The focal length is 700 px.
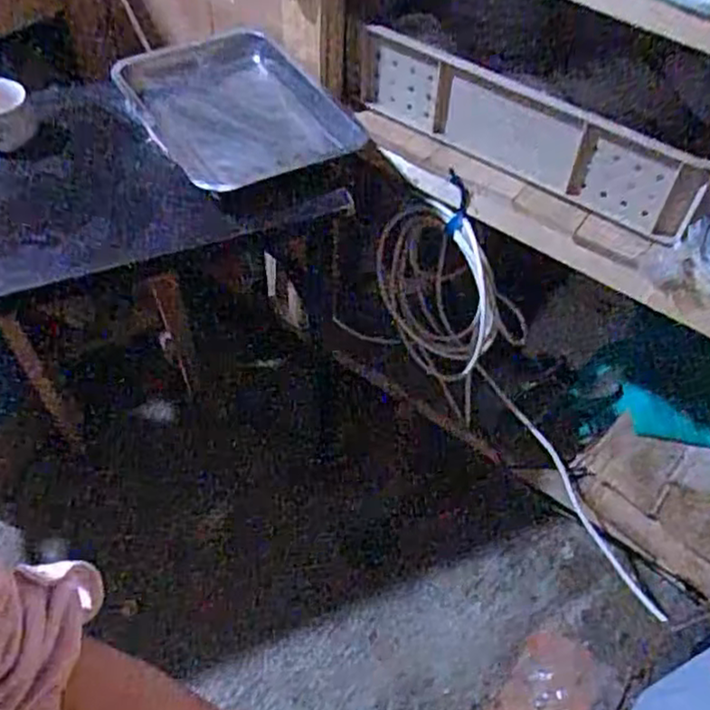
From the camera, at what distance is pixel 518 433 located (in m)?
1.368

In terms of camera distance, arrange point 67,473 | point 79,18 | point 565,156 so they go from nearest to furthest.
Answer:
point 565,156
point 67,473
point 79,18

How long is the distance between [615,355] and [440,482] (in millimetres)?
457

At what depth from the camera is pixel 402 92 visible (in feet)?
3.688

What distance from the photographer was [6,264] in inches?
36.69

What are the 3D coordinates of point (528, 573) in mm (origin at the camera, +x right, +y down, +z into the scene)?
(358, 451, 1416)

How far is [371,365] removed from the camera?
1395 millimetres

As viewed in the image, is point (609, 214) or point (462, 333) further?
point (462, 333)

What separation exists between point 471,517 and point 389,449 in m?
0.229

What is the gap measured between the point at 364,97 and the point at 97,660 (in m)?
0.994

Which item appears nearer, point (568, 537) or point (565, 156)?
point (565, 156)

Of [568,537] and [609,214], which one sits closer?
[609,214]

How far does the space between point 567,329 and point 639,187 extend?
317 mm

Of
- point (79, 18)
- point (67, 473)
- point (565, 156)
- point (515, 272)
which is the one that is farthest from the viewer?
point (79, 18)

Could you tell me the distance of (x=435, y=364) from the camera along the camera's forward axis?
129.1 cm

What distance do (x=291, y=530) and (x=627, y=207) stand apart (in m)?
0.979

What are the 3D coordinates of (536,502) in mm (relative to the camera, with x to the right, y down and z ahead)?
(379, 307, 1431)

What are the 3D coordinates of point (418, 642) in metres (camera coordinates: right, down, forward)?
(0.118, 0.533, 1.286)

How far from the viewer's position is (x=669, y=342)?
1.227 m

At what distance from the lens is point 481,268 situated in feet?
3.812

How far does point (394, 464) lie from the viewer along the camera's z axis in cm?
150.2

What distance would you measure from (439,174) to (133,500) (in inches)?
34.65

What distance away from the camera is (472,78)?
1025 mm
